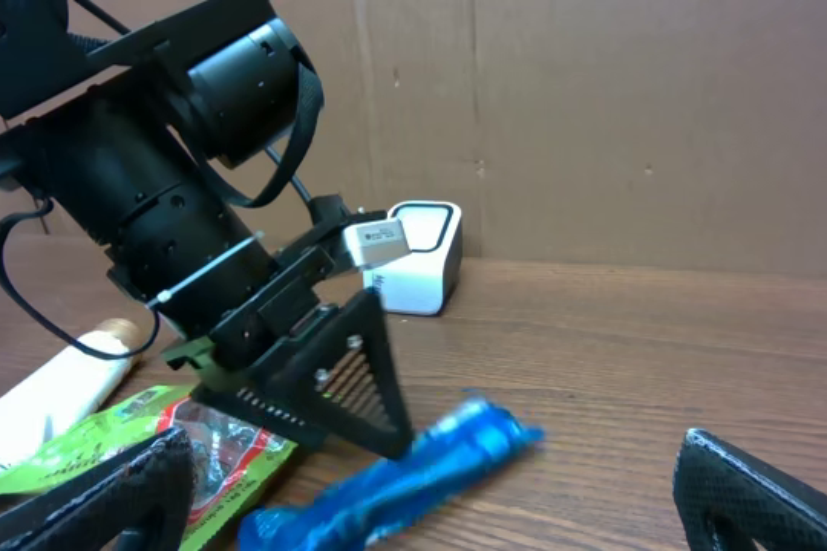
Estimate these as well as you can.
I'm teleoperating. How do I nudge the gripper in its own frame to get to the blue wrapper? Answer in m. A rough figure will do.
0.03 to the left, then 0.15 down, then 0.12 forward
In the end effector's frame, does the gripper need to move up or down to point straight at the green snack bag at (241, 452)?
down
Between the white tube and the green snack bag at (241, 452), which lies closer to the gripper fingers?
green snack bag
